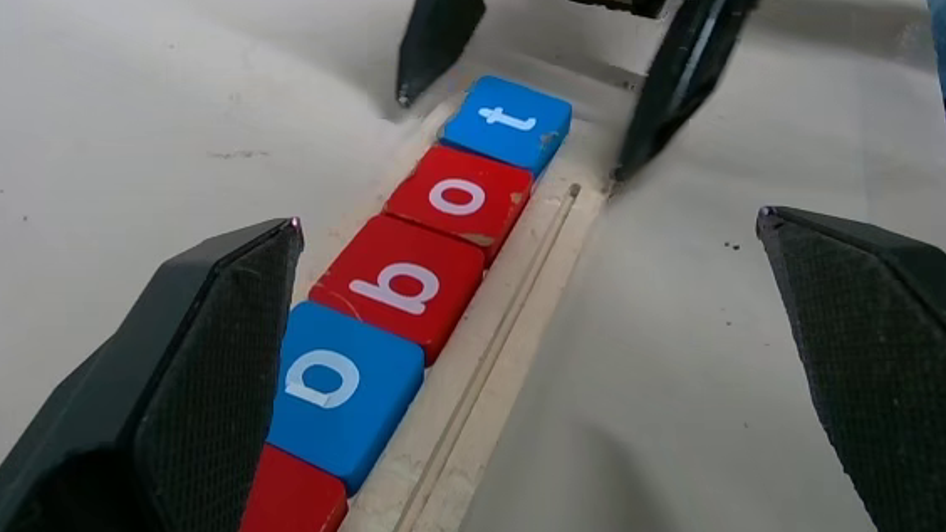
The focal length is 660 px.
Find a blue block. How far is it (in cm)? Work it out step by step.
Pixel: (349, 375)
Edge pixels: (308, 462), (365, 324)
Size in the image = √((365 − 308)² + (462 − 324)²) = 149 px
True size ≈ 3.0 cm
Distance from the camera = focal length × true size ÷ size in the image = 660 × 3.0 ÷ 149 = 13.3 cm
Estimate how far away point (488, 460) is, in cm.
13.2
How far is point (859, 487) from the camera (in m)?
0.076
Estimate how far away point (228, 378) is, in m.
0.072
